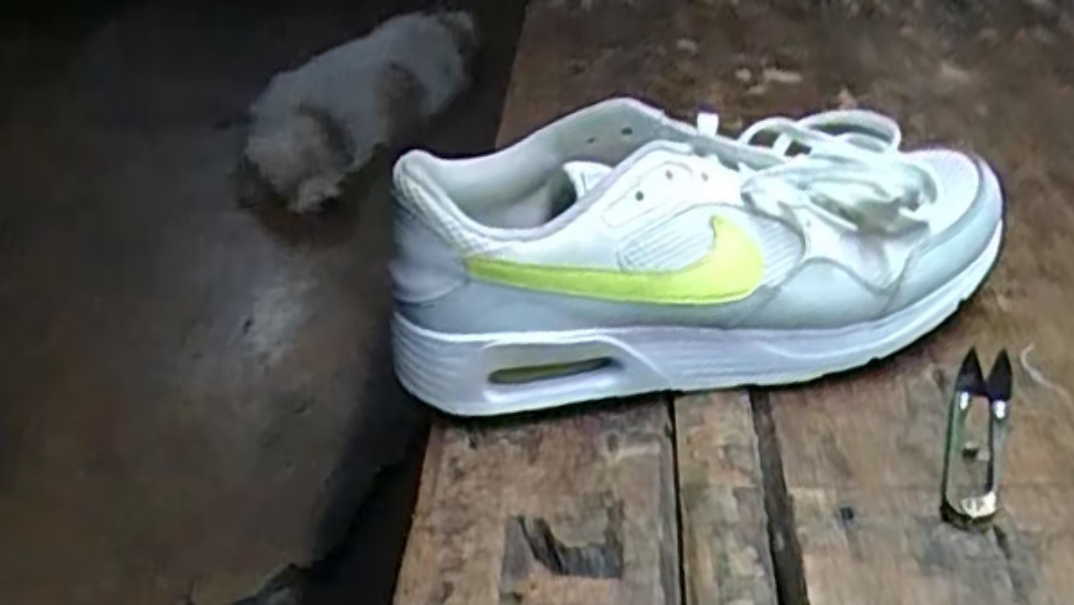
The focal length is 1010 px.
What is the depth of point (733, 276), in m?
0.382
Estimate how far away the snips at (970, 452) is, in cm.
39.3
